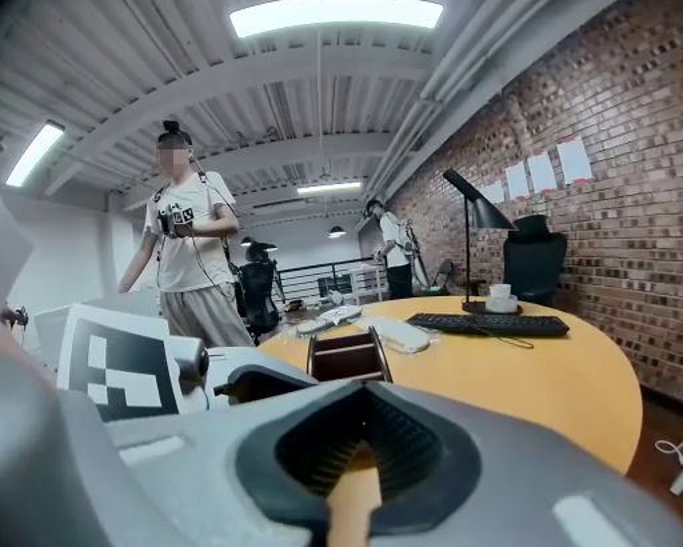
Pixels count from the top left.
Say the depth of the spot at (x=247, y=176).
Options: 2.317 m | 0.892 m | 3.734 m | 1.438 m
3.734 m
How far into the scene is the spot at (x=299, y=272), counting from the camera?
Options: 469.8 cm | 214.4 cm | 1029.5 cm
469.8 cm
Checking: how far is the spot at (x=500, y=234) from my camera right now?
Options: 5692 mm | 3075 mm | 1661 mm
1661 mm
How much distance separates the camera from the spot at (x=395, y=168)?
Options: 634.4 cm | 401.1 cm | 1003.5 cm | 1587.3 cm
401.1 cm
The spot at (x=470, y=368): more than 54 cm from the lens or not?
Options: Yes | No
No
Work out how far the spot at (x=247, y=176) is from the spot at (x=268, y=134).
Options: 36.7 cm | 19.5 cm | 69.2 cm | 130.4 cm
130.4 cm
